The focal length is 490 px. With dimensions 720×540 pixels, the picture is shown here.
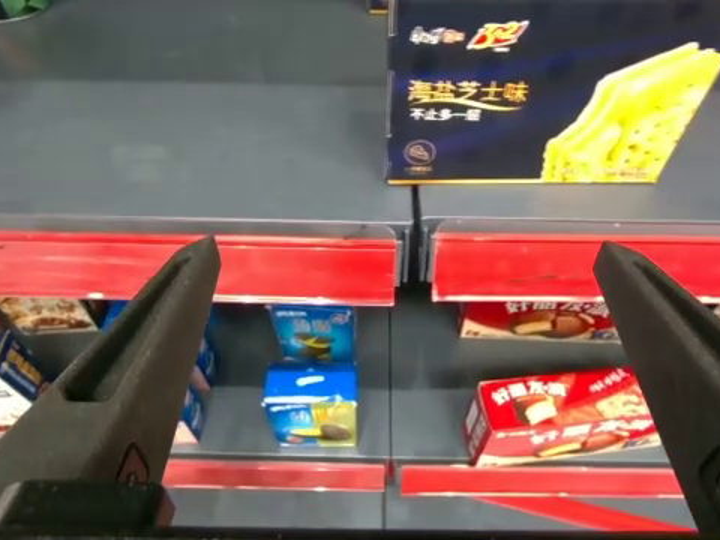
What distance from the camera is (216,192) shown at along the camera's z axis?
0.289 meters

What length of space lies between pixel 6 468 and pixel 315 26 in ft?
1.358

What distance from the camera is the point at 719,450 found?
3.03 inches

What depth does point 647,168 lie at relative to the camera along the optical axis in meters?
0.276

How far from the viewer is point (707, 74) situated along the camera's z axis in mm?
231

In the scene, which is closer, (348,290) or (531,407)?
(348,290)

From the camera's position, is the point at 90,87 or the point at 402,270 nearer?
the point at 402,270

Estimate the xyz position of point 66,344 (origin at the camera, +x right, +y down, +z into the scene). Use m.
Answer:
(-0.397, 0.101, 0.673)

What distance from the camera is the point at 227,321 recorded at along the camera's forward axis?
27.26 inches

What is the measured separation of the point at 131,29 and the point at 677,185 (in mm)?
429

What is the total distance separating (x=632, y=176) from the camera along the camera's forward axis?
28.0 cm

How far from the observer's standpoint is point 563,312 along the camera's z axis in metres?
0.645

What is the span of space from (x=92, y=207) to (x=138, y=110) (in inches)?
3.81

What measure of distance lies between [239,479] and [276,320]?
7.66 inches

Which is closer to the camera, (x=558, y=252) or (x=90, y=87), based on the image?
(x=558, y=252)

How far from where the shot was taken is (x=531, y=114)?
0.827ft

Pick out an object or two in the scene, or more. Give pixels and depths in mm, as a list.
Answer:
- dark blue box (549,98): 244 mm

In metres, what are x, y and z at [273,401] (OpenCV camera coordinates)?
(-0.089, 0.136, 0.509)
